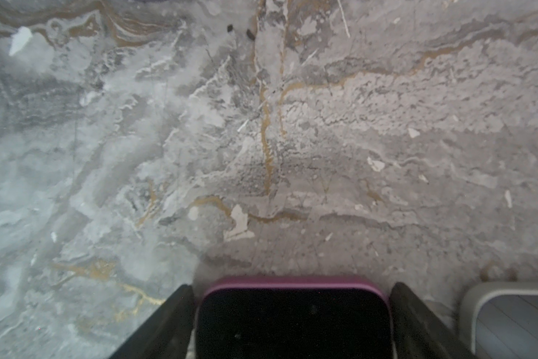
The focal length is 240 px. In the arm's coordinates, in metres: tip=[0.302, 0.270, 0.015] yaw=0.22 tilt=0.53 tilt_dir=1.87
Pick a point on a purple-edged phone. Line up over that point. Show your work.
Purple-edged phone: at (277, 328)
Spot straight below the gripper: (287, 297)
Error right in the picture ≈ -0.004 m
Error up in the picture ≈ -0.007 m
Picture right, in the arm's axes = (cos(yaw), sin(yaw)) = (cos(0.22), sin(0.22)) = (0.976, 0.218)
Picture up, in the arm's axes = (-sin(yaw), cos(yaw)) = (-0.218, 0.976)
Move = error right × picture right + error up × picture up = -0.004 × (0.976, 0.218) + (-0.007) × (-0.218, 0.976) = (-0.002, -0.008) m
New position = tip + move = (0.302, 0.270) + (-0.002, -0.008) = (0.300, 0.262) m
Distance to move = √((-0.002)² + (-0.008)²) = 0.008 m
Lined up before the move (within 0.02 m)? 0.008 < 0.02, so yes
